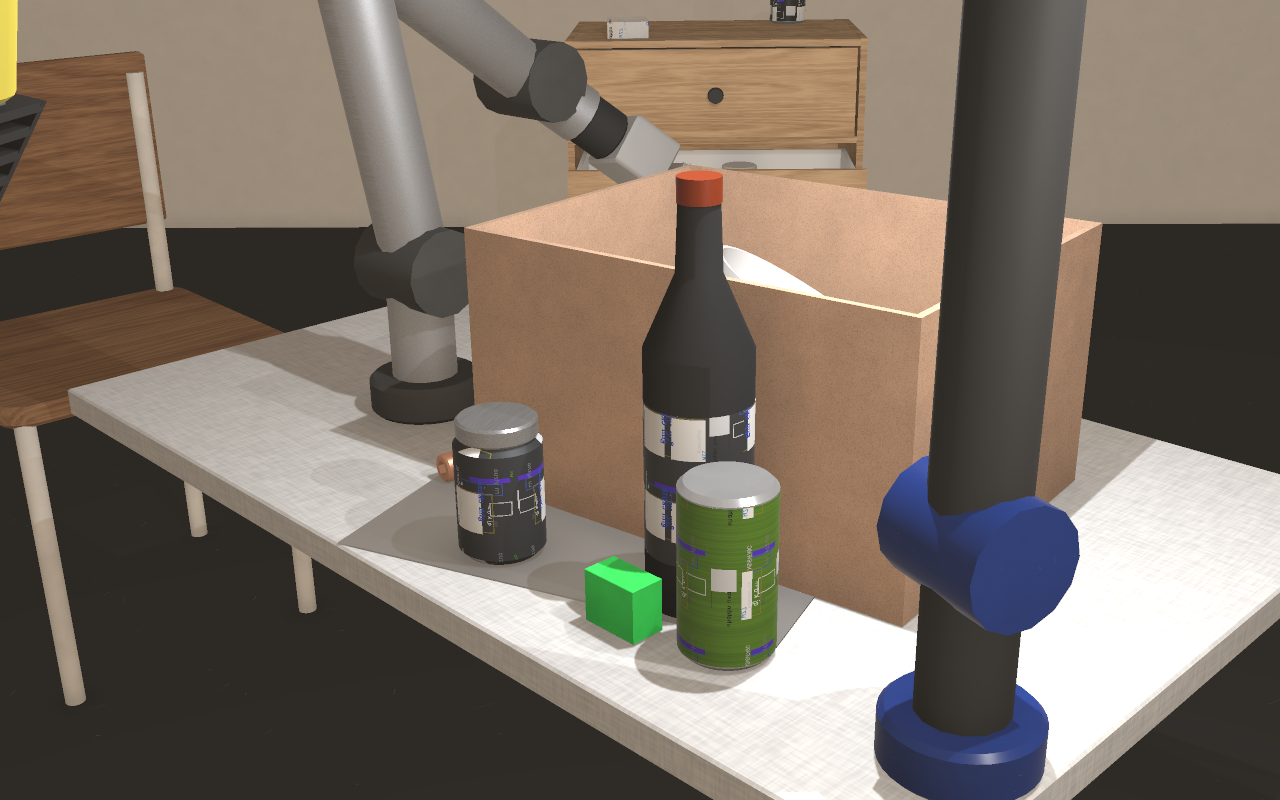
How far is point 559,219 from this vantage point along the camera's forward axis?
3.860 feet

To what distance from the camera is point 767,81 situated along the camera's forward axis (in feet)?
7.797

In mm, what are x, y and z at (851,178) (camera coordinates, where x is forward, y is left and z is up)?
(2225, -339, 355)

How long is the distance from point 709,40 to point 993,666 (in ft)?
5.855

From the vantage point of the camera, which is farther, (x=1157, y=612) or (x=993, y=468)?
(x=1157, y=612)

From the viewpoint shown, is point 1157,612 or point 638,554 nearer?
point 1157,612

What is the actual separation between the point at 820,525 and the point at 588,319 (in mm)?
234

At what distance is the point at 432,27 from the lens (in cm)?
126.9

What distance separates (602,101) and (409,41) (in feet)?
10.256

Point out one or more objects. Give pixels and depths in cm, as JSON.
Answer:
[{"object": "bottle", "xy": [693, 373], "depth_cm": 89.1}, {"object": "jar", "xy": [499, 483], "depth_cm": 100.5}]

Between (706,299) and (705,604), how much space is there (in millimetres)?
194

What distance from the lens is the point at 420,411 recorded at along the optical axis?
4.242 ft

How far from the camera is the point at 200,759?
1.874 m

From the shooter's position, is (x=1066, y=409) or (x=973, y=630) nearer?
(x=973, y=630)

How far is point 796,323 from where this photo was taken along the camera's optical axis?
0.925 m

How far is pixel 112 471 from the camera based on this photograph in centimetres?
277.8

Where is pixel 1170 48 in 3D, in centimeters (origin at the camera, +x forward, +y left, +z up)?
(433.6, -165.5, 109.7)

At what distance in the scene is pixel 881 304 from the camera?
1223mm
